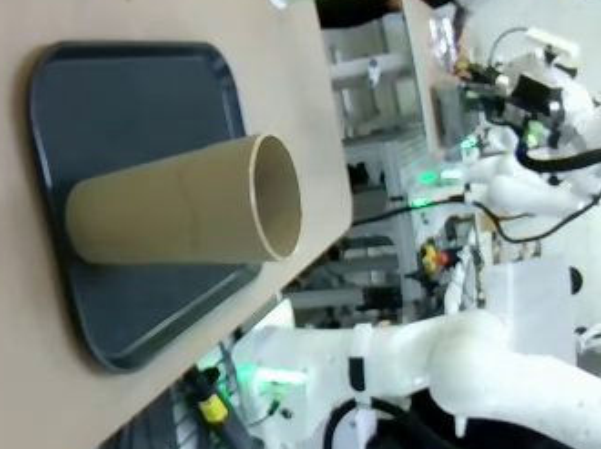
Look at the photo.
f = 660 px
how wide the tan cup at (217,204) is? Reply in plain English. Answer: About 7 centimeters.
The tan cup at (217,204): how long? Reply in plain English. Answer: It measures roughly 17 centimeters.
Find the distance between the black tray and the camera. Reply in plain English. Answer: Roughly 54 centimeters.
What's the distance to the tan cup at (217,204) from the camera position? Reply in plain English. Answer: Looks like 41 centimeters.
